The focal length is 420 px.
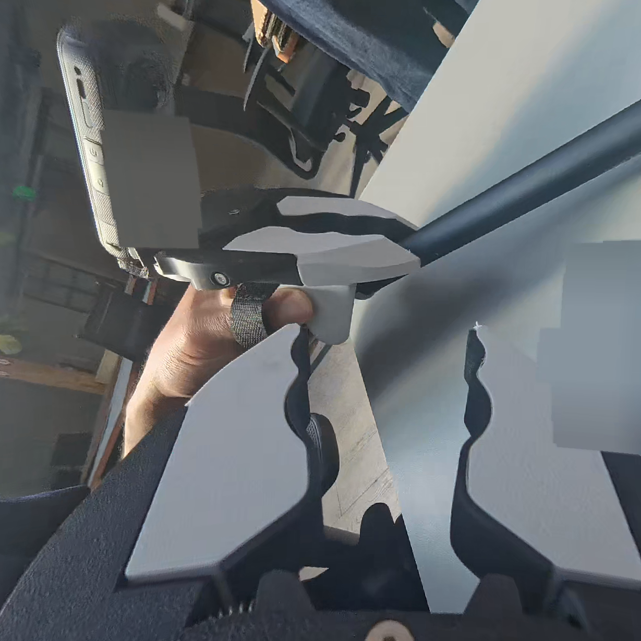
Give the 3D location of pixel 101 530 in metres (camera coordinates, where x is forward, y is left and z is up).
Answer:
(0.070, 0.033, -0.034)

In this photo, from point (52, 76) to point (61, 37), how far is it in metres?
5.615

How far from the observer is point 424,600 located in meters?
0.279

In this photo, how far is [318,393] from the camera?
209.0cm

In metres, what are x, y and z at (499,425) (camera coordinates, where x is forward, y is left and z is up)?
(0.081, -0.038, -0.022)

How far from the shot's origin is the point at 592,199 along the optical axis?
0.543 feet

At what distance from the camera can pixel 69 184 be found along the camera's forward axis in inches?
202.73

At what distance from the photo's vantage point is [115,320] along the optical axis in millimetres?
2361

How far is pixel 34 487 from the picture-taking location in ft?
15.166

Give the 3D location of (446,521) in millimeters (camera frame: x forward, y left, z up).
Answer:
(180, -60, -94)

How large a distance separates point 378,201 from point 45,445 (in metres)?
5.527

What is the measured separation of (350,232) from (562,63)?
0.138 metres

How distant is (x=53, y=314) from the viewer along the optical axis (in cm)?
529.9

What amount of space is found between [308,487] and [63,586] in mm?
36

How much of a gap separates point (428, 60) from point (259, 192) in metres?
0.844

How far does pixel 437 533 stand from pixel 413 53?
0.965 metres

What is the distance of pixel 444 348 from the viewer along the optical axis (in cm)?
22.0

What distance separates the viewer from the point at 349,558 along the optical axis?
0.366 meters
